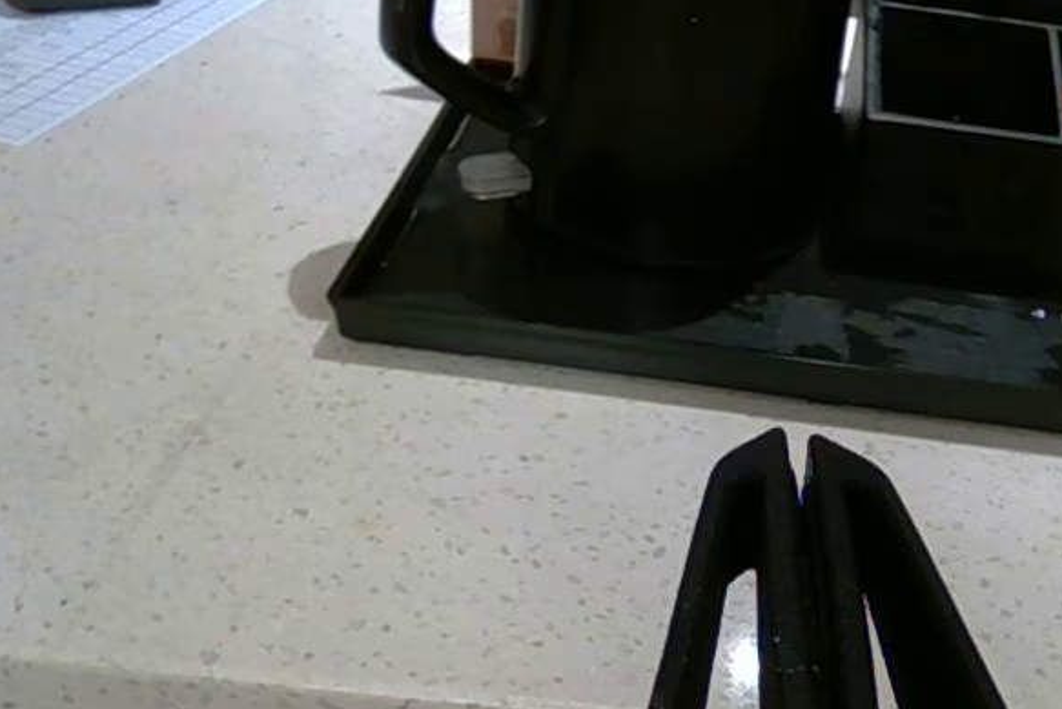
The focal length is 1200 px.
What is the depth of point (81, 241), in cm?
45.0
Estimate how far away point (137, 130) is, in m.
0.527
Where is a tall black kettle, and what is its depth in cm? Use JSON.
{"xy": [658, 110], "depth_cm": 44.0}
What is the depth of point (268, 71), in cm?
59.3
